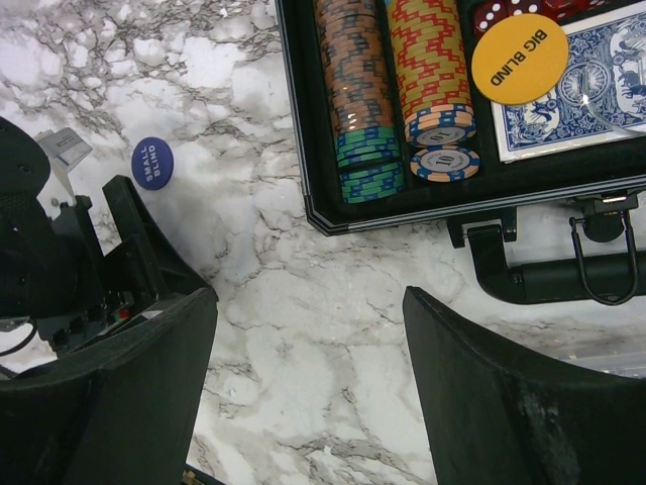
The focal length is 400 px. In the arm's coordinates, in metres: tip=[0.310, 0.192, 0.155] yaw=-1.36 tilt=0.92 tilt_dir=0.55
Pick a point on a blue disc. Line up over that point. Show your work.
Blue disc: at (153, 162)
Where the gripper would land: (396, 267)
Offset right in the picture ≈ -0.216 m
Offset up in the picture ≈ 0.090 m
Picture right, in the arm's axes = (cos(yaw), sin(yaw)) = (cos(-1.36), sin(-1.36)) = (0.209, -0.978)
Picture up, in the arm's axes = (-sin(yaw), cos(yaw)) = (0.978, 0.209)
Move = offset right × picture right + offset up × picture up = -0.216 × (0.209, -0.978) + 0.090 × (0.978, 0.209) = (0.043, 0.230) m
New position = tip + move = (0.310, 0.192) + (0.043, 0.230) = (0.353, 0.422) m
Distance to move = √(0.043² + 0.230²) = 0.234 m
Lined up to begin with (within 0.02 m)? 0.234 ≥ 0.02, so no
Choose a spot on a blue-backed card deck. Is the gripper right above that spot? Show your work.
Blue-backed card deck: at (607, 40)
Where the gripper would land: (396, 267)
Offset right in the picture ≈ 0.118 m
Offset up in the picture ≈ 0.120 m
Picture right, in the arm's axes = (cos(yaw), sin(yaw)) = (cos(-1.36), sin(-1.36)) = (0.209, -0.978)
Picture up, in the arm's axes = (-sin(yaw), cos(yaw)) = (0.978, 0.209)
Move = offset right × picture right + offset up × picture up = 0.118 × (0.209, -0.978) + 0.120 × (0.978, 0.209) = (0.142, -0.090) m
New position = tip + move = (0.310, 0.192) + (0.142, -0.090) = (0.452, 0.102) m
Distance to move = √(0.142² + (-0.090)²) = 0.168 m
Lined up (within 0.02 m)? 0.168 ≥ 0.02, so no
